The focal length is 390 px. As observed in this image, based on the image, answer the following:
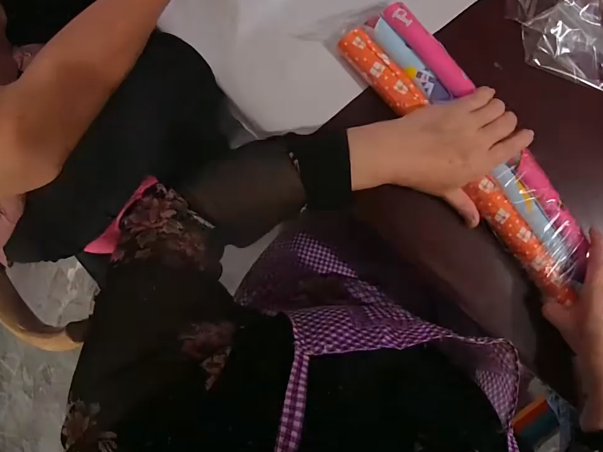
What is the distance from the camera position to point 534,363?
14.41 inches

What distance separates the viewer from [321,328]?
29.6 cm

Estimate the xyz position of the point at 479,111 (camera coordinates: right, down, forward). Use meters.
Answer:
(0.165, -0.107, 0.322)

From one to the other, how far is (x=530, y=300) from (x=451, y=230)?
12.0 centimetres

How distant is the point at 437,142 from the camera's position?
1.041 feet

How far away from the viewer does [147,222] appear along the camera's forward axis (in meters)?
0.287

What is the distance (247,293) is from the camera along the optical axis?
21.76 inches

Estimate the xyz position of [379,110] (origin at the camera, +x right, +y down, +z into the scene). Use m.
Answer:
(0.082, -0.125, 0.397)

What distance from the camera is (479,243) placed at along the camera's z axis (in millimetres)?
376

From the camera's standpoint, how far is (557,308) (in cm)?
32.9

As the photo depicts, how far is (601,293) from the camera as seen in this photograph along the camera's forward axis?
28.7 cm

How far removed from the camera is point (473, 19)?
0.364 metres

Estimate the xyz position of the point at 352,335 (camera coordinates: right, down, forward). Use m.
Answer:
(0.037, 0.084, 0.286)

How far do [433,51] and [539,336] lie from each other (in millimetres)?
334
